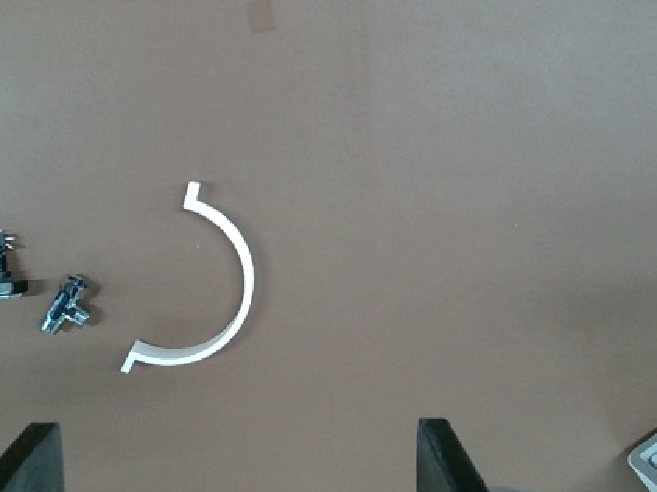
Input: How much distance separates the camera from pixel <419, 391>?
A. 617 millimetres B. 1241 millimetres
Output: A.
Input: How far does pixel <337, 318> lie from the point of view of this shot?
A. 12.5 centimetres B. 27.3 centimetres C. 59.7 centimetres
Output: C.
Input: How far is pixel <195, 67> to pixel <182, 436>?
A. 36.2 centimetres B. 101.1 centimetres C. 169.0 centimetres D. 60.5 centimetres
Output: A.
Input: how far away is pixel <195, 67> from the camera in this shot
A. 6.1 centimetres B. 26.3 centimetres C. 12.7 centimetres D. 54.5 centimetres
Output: D.
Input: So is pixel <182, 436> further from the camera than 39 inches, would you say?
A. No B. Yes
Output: A.
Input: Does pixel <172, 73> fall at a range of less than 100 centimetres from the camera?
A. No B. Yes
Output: B.
